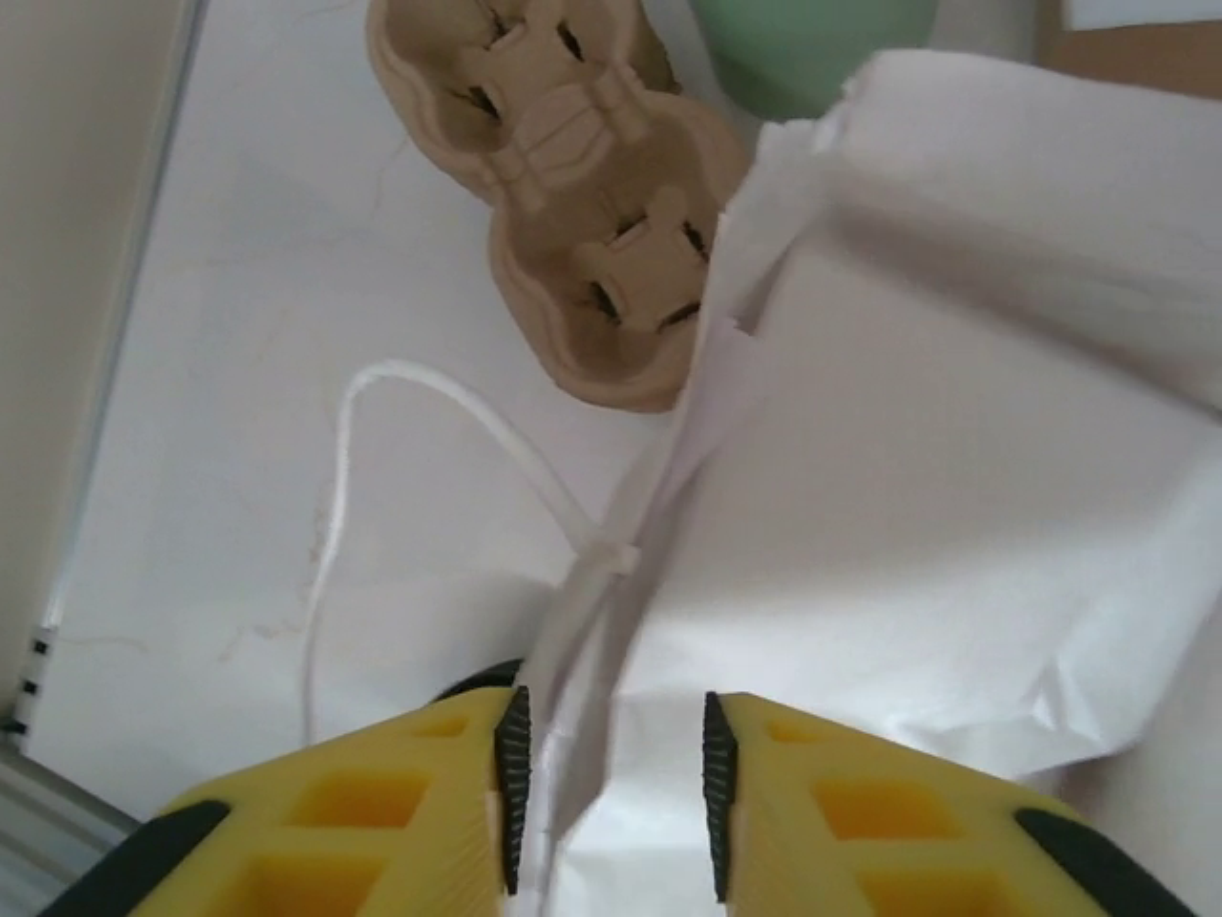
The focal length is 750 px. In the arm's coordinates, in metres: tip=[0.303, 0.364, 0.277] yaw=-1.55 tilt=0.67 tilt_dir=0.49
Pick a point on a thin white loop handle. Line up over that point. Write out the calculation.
Thin white loop handle: pixel (337, 497)
Spot straight below the gripper: (810, 601)
Error right in the picture ≈ -0.264 m
Error up in the picture ≈ 0.052 m
Picture right, in the arm's axes = (cos(yaw), sin(yaw)) = (cos(-1.55), sin(-1.55)) = (0.021, -1.000)
Picture up, in the arm's axes = (-sin(yaw), cos(yaw)) = (1.000, 0.021)
Move = error right × picture right + error up × picture up = -0.264 × (0.021, -1.000) + 0.052 × (1.000, 0.021) = (0.046, 0.265) m
Target = tip + move = (0.303, 0.364) + (0.046, 0.265) = (0.349, 0.629) m
Length of the move = √(0.046² + 0.265²) = 0.269 m
Lined up before the move (within 0.02 m)? 0.269 ≥ 0.02, so no
